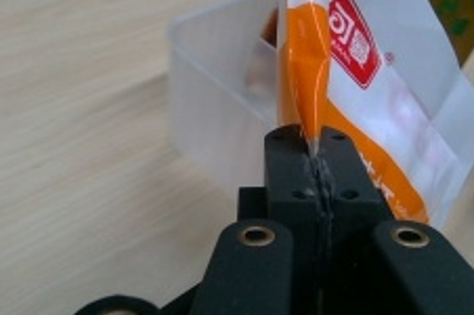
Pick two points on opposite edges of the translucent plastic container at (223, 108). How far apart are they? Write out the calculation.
Real span: about 12.2 cm
Edge pixels: (220, 187), (223, 2)
Span in the image = sqrt((223 - 220)^2 + (187 - 2)^2) = 185 px
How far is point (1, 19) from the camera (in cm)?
37.5
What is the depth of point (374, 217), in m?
0.08
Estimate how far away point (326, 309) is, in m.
0.08
